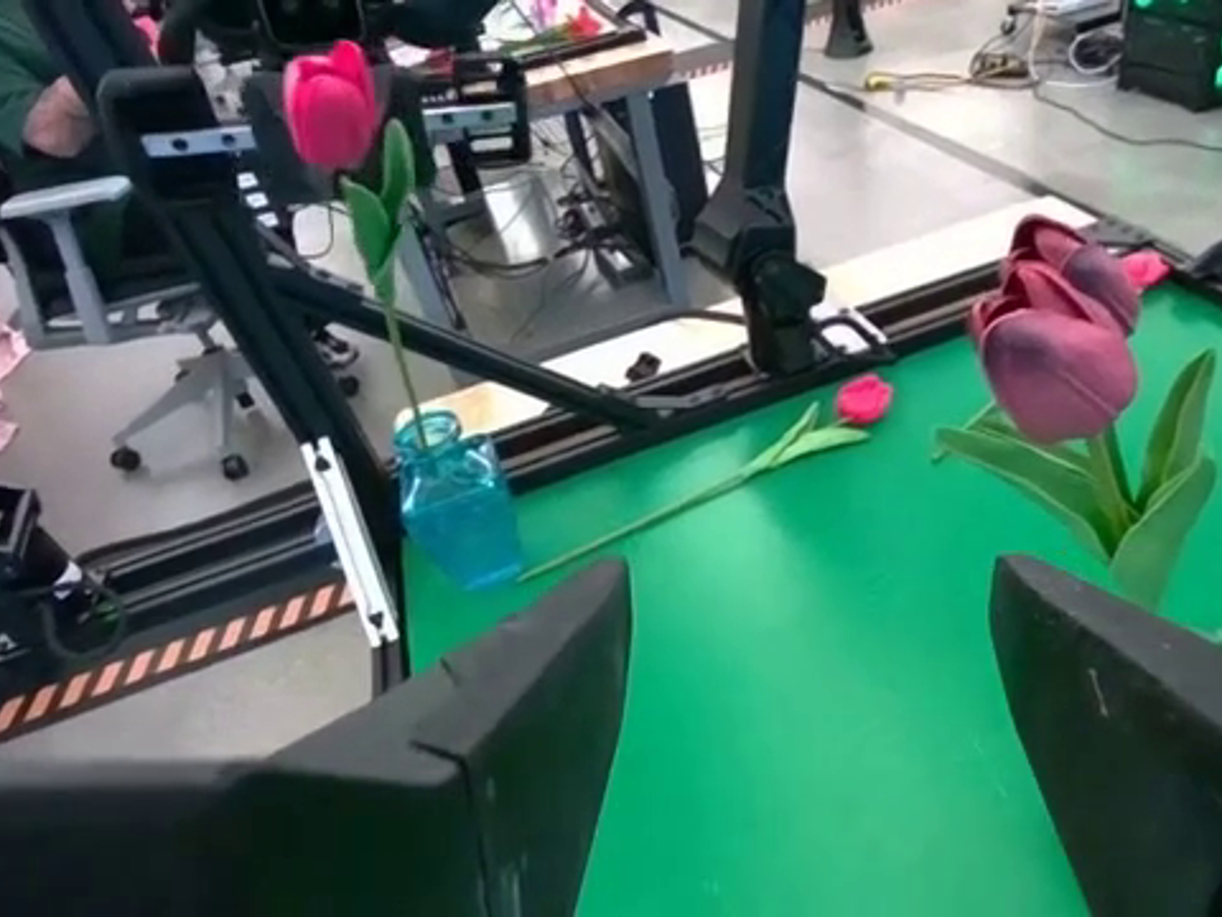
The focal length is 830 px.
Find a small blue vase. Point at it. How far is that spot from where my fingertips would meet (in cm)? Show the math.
Where the fingertips would meet: pixel (818, 591), depth: about 10.9 cm
Small blue vase: pixel (454, 487), depth: about 56.0 cm
Ahead = object depth - fingertip depth = 56.0 - 10.9 = 45.1 cm
Right of the fingertips: about -20.2 cm
Down from the fingertips: about 0.7 cm
Distance = sqrt(ahead^2 + right^2 + down^2) = sqrt(45.1^2 + (-20.2)^2 + 0.7^2) = 49.4 cm
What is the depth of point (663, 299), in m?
2.318
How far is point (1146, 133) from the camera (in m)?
3.106
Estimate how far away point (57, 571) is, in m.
0.622
